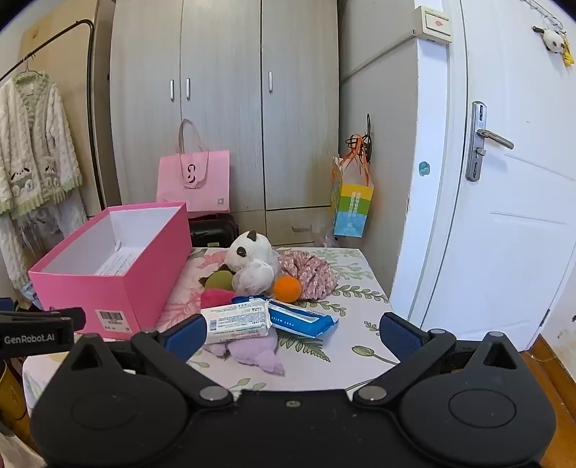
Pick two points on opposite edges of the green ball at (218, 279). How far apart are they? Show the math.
Real size ≈ 3.9 cm
Opposite edges: (207, 279), (232, 280)
Size in pixels = √((232 − 207)² + (280 − 279)²) = 25 px
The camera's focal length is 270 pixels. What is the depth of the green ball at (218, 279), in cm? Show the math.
Distance = focal length × real size ÷ size in pixels = 270 × 3.9 ÷ 25 = 42.1 cm
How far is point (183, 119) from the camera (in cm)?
97.7
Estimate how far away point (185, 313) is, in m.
0.377
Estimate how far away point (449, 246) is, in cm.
67.7
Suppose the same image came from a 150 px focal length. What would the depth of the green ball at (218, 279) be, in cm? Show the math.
Distance = focal length × real size ÷ size in pixels = 150 × 3.9 ÷ 25 = 23.4 cm
